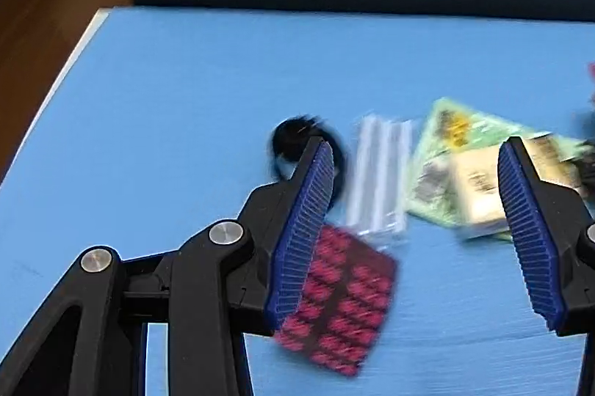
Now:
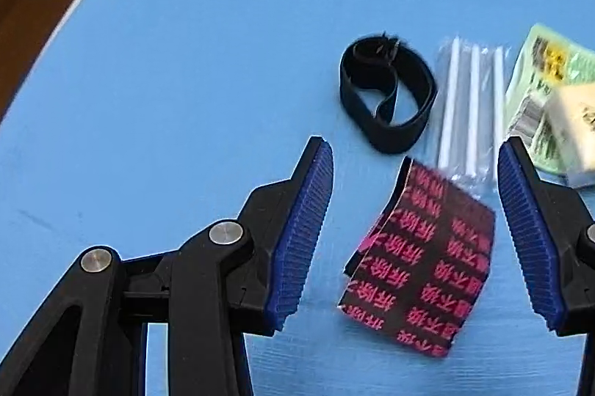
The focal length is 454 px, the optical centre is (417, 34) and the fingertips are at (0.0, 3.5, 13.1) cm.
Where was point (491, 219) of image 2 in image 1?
[392, 265]
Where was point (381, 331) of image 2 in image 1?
[301, 353]
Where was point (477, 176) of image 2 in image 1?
[383, 230]
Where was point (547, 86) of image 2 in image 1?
[448, 152]
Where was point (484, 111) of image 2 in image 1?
[391, 177]
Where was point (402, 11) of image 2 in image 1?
[324, 92]
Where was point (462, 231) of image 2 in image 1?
[364, 275]
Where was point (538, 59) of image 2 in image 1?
[441, 128]
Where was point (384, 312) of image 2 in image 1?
[303, 337]
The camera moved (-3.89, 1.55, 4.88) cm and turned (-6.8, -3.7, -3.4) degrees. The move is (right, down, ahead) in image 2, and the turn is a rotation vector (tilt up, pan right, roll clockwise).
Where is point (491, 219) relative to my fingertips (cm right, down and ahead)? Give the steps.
Same point in image 1: (392, 265)
Lens distortion: too large to triangulate
Estimated depth: about 19.4 cm
Right of the camera: about 3.4 cm
Down from the camera: about 8.5 cm
From the fingertips = (right, down, depth) - fingertips = (3.4, 8.5, 19.4) - (0.0, 3.5, 13.1) = (3.4, 5.0, 6.3) cm
Between the fingers? no
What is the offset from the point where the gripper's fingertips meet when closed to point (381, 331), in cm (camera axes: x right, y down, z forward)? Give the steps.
Same point in image 1: (301, 353)
Lens distortion: too large to triangulate
Estimated depth: about 14.3 cm
Right of the camera: about -1.3 cm
Down from the camera: about 11.2 cm
From the fingertips = (right, down, depth) - fingertips = (-1.3, 11.2, 14.3) - (0.0, 3.5, 13.1) = (-1.3, 7.7, 1.2) cm
Between the fingers? no
